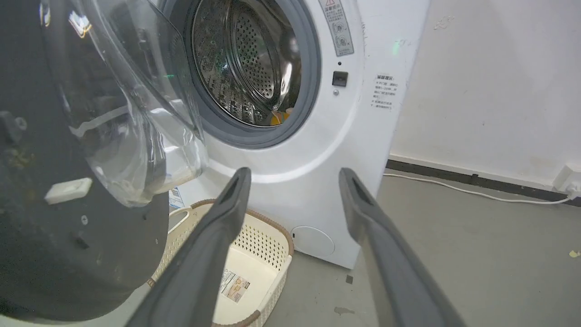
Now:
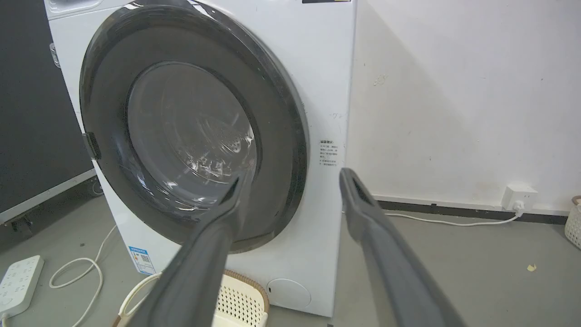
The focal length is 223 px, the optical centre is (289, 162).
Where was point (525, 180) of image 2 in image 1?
out of view
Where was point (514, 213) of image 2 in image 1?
[565, 195]
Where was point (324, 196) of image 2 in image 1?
[369, 144]
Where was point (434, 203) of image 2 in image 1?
[475, 174]
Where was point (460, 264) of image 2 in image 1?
[494, 238]
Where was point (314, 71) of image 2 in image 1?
out of view
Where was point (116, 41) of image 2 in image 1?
out of view
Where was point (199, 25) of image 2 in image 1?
out of view
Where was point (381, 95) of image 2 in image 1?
[442, 41]
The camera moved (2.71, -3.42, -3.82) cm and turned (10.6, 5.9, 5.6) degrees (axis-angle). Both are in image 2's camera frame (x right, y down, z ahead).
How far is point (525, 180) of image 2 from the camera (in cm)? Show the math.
Match in image 1: out of view, so can't triangulate
Estimated depth: about 81.8 cm
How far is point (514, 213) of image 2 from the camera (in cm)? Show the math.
Match in image 1: (565, 195)
Lens distortion: too large to triangulate
Estimated depth: about 85.8 cm
